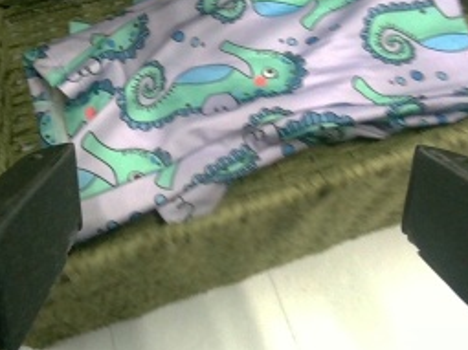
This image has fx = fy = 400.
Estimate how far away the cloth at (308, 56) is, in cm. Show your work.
True size ≈ 26.4 cm
Edge pixels: (73, 140), (457, 3)
Size in pixels = √((457 - 73)² + (140 - 3)²) = 408 px
Distance from the camera = focal length · true size / size in pixels = 400 · 26.4 / 408 = 25.9 cm
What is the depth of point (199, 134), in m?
0.233
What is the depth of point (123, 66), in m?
0.250
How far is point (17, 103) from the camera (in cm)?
28.6
